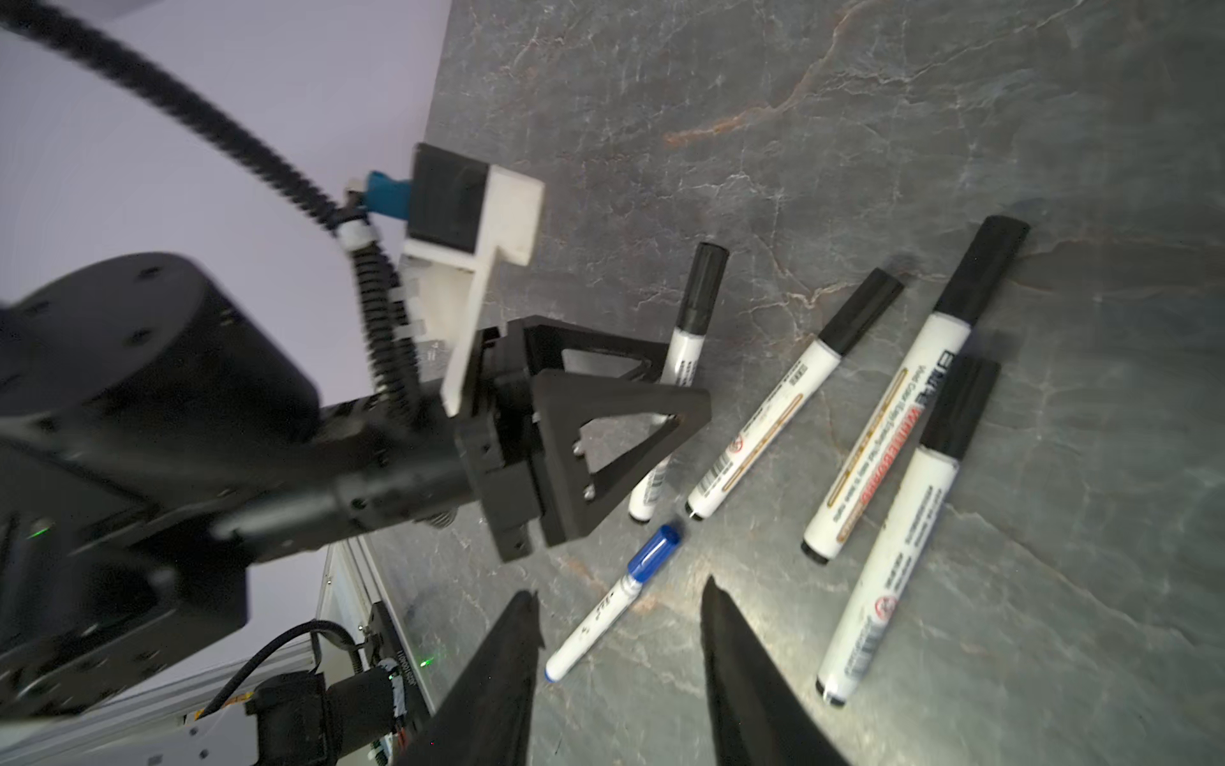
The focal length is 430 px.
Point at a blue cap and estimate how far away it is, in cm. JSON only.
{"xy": [648, 560], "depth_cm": 23.6}
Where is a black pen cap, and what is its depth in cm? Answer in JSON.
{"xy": [878, 288], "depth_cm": 17.0}
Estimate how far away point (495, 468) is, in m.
0.163
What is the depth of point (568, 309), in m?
0.316
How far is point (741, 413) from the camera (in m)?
0.218
